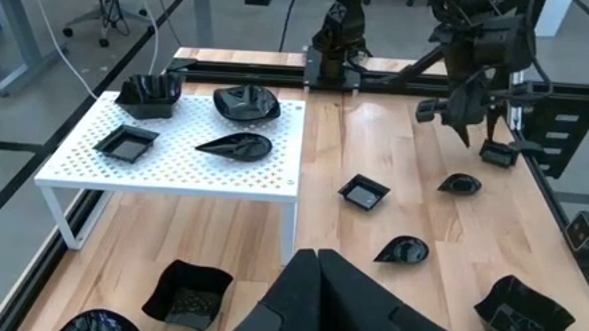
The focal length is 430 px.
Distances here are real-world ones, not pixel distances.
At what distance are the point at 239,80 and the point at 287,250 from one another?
1.758 feet

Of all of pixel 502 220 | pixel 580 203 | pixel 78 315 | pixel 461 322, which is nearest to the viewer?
pixel 78 315

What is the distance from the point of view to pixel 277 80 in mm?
994

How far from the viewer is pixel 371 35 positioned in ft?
10.944

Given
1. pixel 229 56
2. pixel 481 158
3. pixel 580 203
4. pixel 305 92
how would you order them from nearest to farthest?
1. pixel 481 158
2. pixel 305 92
3. pixel 229 56
4. pixel 580 203

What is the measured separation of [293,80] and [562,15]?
3336 mm

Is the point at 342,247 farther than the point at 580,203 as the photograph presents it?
No

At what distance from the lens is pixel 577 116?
97.8 cm

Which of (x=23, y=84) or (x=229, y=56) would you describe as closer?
(x=229, y=56)

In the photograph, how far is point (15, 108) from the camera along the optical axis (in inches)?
96.82

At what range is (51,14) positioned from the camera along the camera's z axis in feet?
11.036

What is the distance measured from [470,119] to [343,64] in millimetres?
372

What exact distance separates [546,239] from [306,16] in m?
3.069

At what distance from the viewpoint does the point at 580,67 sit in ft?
9.789

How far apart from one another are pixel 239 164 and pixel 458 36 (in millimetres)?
400

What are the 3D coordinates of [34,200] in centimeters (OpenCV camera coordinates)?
(-115.5, 15.6, 186.2)

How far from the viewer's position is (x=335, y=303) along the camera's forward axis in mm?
81

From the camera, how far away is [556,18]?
3392 millimetres

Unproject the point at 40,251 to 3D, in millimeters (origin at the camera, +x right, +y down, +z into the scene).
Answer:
(-349, 118, 572)

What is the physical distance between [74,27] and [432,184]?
3.375m

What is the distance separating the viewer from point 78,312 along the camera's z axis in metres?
0.517

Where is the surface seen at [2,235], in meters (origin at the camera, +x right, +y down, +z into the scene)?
(-1.195, 0.285, 1.697)

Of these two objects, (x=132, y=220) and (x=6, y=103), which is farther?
(x=6, y=103)
